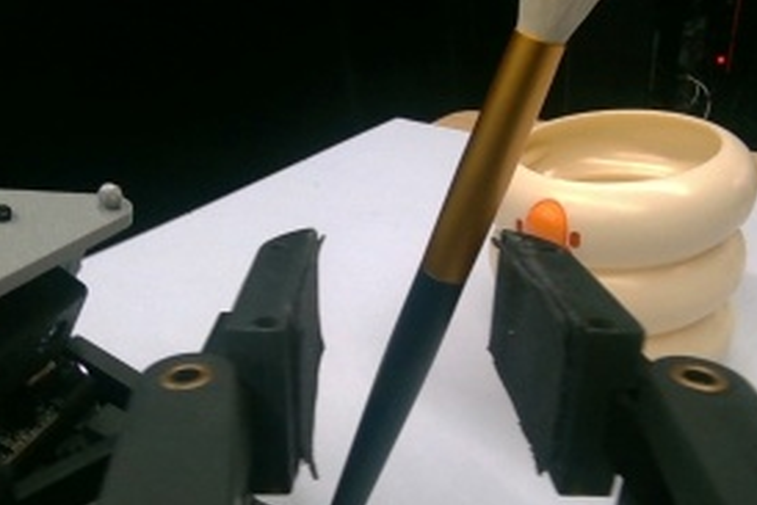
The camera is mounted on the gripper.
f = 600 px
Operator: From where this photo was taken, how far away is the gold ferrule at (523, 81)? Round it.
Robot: Around 7 cm.
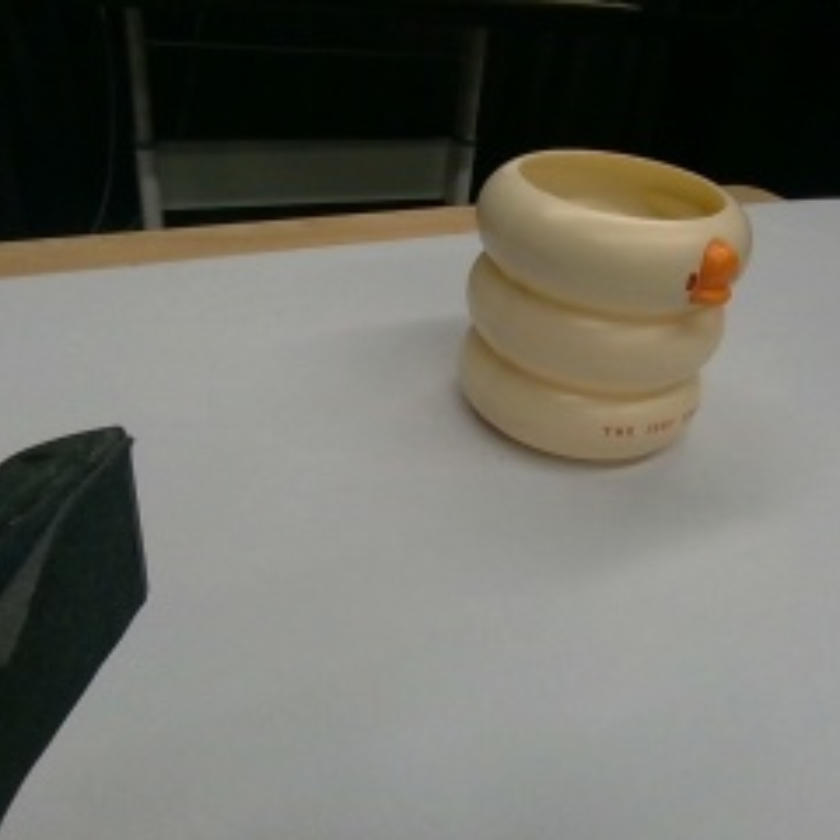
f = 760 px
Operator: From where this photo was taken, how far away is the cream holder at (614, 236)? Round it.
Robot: Around 25 cm.
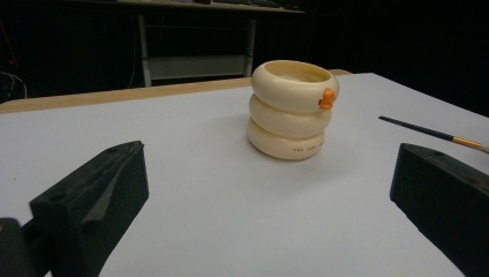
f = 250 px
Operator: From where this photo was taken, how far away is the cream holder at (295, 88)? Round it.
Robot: Around 26 cm.
